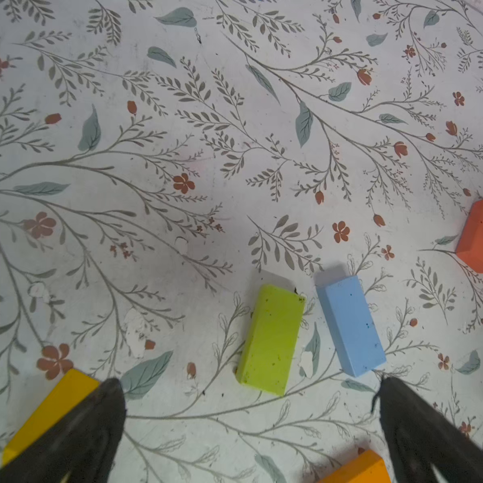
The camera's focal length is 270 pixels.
The horizontal offset in the image from the tool tip to the yellow block located at (77,384) is 9.8 cm left.
In the gripper's forward direction, the gap from the tips to the green block located at (276,319) measures 7.6 cm.
I need to move sideways to line up with the blue block located at (343,300), and the move is 6.5 cm right.
To be in line with the green block located at (276,319), the fingertips should slide 1.5 cm right.
The range from the camera to the orange block located at (480,245) is 23.9 cm.
The blue block located at (343,300) sits 19.4 cm from the camera.
To line the gripper up with the orange block located at (480,245), it needs to move 20.1 cm right.
